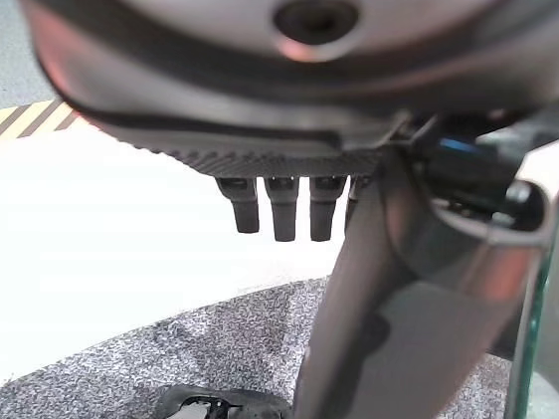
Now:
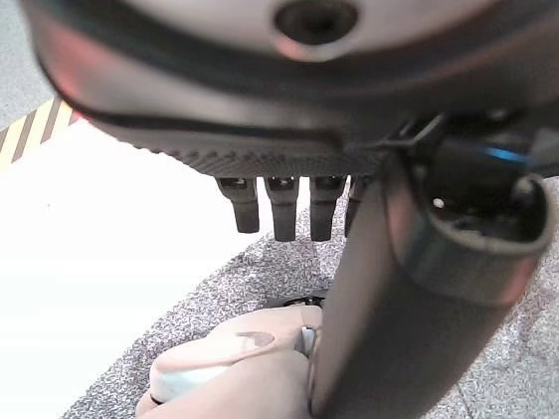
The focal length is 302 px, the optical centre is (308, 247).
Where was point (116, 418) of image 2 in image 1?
out of view
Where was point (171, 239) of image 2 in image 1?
[101, 280]
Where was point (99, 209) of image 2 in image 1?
[41, 223]
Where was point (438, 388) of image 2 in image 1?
on the gripper
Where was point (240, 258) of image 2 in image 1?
[165, 324]
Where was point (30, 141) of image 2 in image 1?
[8, 132]
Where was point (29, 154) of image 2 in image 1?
[0, 144]
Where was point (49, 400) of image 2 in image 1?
out of view
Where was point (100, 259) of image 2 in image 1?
[15, 277]
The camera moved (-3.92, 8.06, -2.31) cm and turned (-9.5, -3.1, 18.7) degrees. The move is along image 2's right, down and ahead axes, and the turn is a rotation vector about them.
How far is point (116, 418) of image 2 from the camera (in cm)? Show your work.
Same point in image 1: out of view, so can't triangulate
Depth ~ 43.7 cm
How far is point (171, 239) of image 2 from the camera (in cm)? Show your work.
Same point in image 1: (101, 280)
Lens distortion: small
Without the rotation = (101, 280) rotated by (9.5, 3.1, -18.7) degrees = (140, 289)
Parallax in y = 289 - 239 = 50 px
Pixels from centre = 289 - 247 = 42 px
Depth = (focal length * move down - pixels from centre * move ahead) / parallax = (302 * 8.06 - 42 * (-2.31)) / 50 = (2434.12 - (-97.02)) / 50 = 2531.14 / 50 = 50.6 cm
